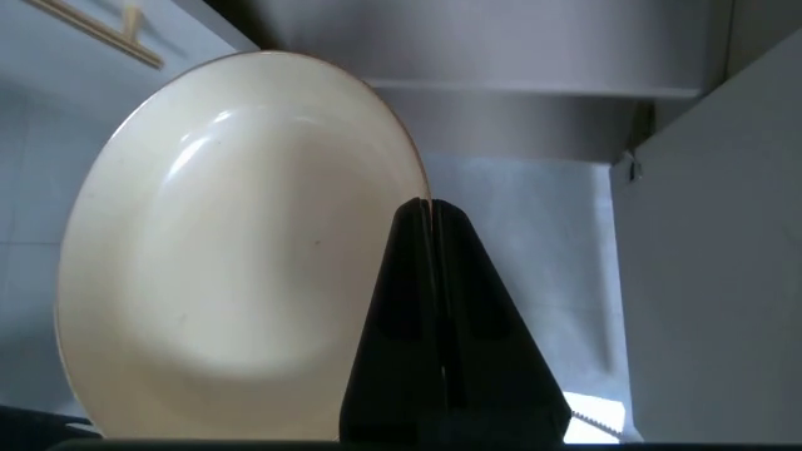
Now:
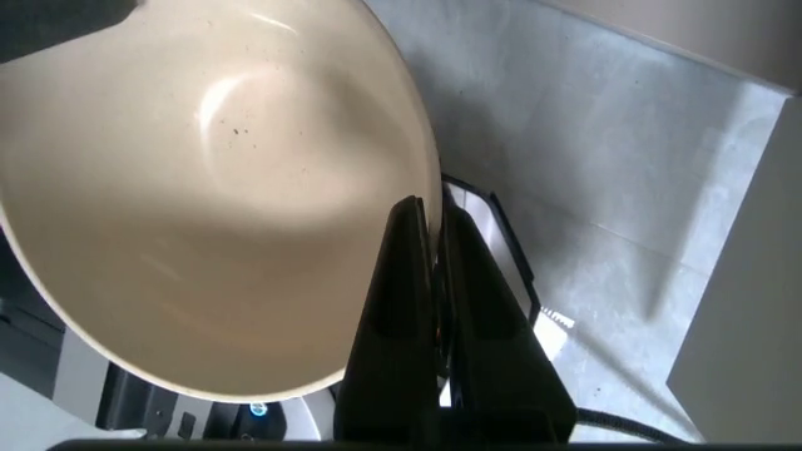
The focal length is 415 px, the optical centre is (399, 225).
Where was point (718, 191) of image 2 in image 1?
[611, 247]
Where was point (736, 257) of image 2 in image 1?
[627, 296]
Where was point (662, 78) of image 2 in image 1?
[533, 176]
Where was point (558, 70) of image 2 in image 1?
[456, 193]
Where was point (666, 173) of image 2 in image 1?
[567, 244]
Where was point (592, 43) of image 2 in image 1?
[473, 167]
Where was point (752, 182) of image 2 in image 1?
[615, 234]
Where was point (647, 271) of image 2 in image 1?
[588, 329]
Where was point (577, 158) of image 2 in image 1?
[494, 253]
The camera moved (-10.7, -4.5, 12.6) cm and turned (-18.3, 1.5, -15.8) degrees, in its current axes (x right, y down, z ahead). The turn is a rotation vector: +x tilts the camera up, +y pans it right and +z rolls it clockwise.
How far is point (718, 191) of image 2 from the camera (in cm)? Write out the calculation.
Same point in image 1: (611, 247)
Lens distortion: small
With the camera's turn undone = (611, 247) rotated by (18.3, -1.5, 15.8) degrees = (604, 171)
Parallax in x = 604 - 718 = -114 px
Pixels from centre = 604 - 399 = 205 px
Depth = (focal length × move right - pixels from centre × move ahead) / parallax = (415 × (-10.7) - 205 × 12.6) / (-114) = (-4440.5 - 2583) / (-114) = -7023.5 / (-114) = 61.6 cm
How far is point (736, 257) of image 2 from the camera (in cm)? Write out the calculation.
Same point in image 1: (627, 296)
Lens distortion: small
With the camera's turn undone = (627, 296) rotated by (18.3, -1.5, 15.8) degrees = (599, 220)
Parallax in x = 599 - 736 = -137 px
Pixels from centre = 599 - 399 = 200 px
Depth = (focal length × move right - pixels from centre × move ahead) / parallax = (415 × (-10.7) - 200 × 12.6) / (-137) = (-4440.5 - 2520) / (-137) = -6960.5 / (-137) = 50.8 cm
